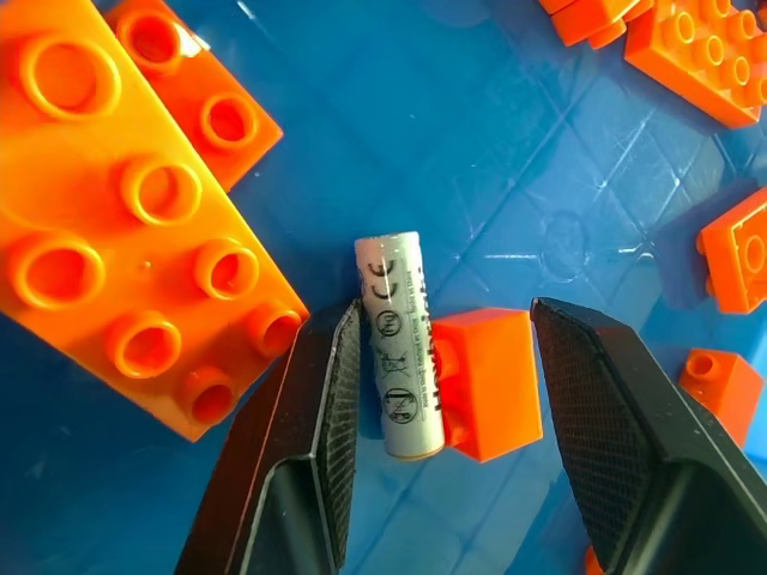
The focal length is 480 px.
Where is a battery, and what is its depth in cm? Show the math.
Pixel: (402, 346)
Opposite edges: (386, 235), (415, 459)
Apparent size = √((415 − 386)² + (459 − 235)²) = 226 px
Physical size ≈ 4.7 cm
Distance = focal length × physical size / apparent size = 480 × 4.7 / 226 = 10.0 cm
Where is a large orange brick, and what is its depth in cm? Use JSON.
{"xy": [132, 241], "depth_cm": 6.8}
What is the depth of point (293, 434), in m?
0.063
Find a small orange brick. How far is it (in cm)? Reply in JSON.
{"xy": [485, 381], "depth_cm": 10.1}
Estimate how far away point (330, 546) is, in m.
0.068
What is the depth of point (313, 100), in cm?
9.6
